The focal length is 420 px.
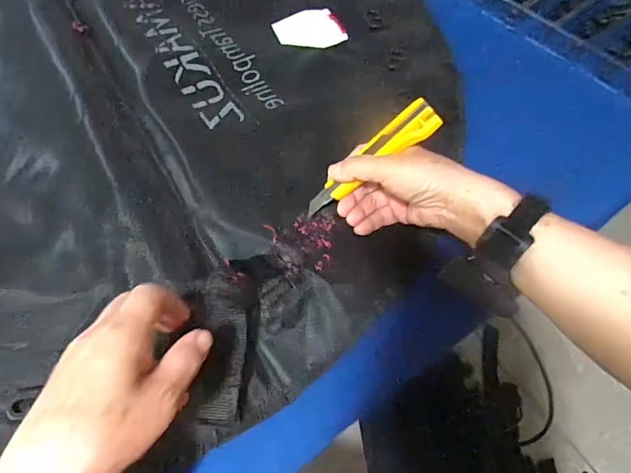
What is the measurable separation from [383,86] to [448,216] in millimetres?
238

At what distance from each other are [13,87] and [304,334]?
0.54 metres

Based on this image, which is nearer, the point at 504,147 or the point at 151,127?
the point at 151,127

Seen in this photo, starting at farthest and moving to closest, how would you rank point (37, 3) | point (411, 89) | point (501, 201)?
point (37, 3) > point (411, 89) > point (501, 201)

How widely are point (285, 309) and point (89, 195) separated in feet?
0.87

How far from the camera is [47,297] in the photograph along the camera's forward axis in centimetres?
42.5

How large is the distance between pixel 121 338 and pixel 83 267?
229 mm

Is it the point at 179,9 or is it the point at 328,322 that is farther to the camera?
the point at 179,9

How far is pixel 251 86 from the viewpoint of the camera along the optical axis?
0.55 meters

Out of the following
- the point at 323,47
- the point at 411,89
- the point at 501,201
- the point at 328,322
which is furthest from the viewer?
the point at 323,47

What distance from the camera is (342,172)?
1.326ft

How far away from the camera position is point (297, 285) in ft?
1.32

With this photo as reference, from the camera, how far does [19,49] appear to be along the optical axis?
61.1cm

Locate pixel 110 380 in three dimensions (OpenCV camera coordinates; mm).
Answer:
(-112, 79, 230)

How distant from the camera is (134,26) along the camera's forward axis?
59.5cm

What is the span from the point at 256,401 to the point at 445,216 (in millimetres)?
235

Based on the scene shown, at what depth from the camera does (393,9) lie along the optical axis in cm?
59.9

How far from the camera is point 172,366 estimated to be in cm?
26.6

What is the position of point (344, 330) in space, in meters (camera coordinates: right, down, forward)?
(0.027, 0.087, 0.387)

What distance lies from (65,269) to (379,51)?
466 mm

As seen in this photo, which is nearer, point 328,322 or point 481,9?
point 328,322

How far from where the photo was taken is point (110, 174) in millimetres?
488

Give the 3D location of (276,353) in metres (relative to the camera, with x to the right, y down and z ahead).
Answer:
(-0.036, 0.108, 0.387)
